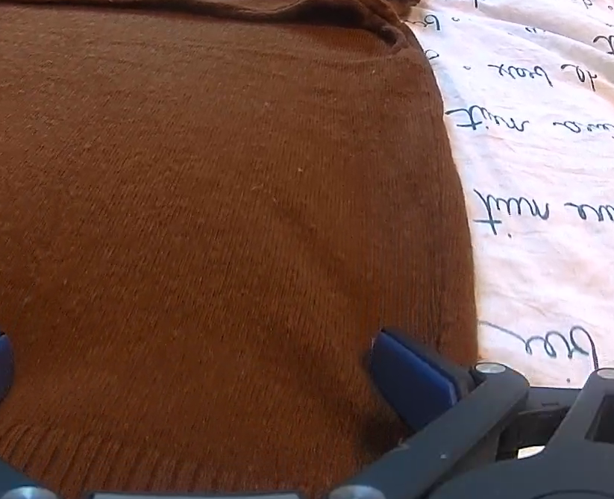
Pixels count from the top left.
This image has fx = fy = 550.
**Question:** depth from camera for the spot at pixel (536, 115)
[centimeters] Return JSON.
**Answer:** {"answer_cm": 27.0}

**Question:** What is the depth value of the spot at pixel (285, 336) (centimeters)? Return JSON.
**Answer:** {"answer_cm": 14.9}

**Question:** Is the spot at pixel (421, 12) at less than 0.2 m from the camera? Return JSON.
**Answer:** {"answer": false}

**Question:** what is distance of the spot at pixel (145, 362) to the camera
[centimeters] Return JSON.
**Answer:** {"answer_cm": 13.5}

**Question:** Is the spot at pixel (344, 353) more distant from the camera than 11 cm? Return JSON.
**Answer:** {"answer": true}

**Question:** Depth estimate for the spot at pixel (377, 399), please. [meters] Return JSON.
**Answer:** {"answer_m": 0.140}

